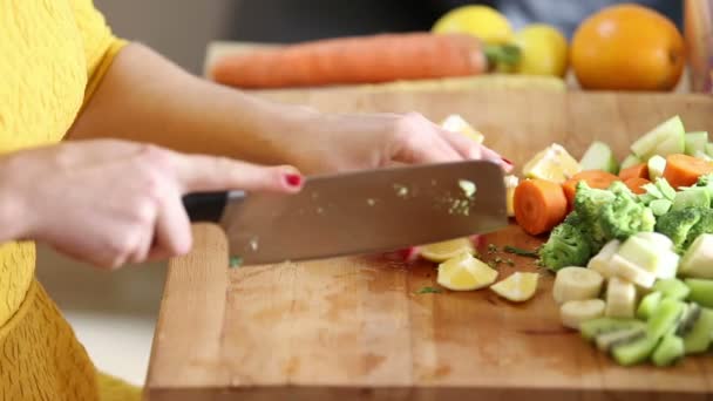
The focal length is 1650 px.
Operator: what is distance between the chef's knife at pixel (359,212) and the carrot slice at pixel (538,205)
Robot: approx. 139 millimeters
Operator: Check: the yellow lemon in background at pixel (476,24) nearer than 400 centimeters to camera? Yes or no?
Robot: yes
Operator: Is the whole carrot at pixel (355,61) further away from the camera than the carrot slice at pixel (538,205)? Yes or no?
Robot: yes
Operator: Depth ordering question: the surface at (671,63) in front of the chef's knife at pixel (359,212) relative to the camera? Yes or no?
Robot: no
